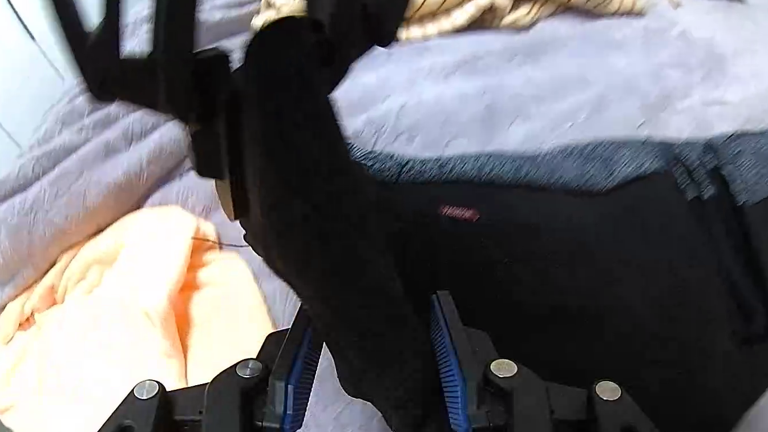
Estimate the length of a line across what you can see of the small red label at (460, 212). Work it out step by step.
True span ≈ 2.6 cm
Opposite edges: (439, 209), (479, 216)
Span in pixels = √((479 - 439)² + (216 - 209)²) = 41 px
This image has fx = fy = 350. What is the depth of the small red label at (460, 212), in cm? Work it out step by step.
Distance = focal length · true span / span in pixels = 350 · 2.6 / 41 = 22.2 cm
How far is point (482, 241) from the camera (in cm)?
20.2
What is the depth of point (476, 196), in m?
0.223
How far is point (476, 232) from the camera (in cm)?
20.6
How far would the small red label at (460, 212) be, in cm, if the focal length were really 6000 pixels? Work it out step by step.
Distance = focal length · true span / span in pixels = 6000 · 2.6 / 41 = 380.5 cm
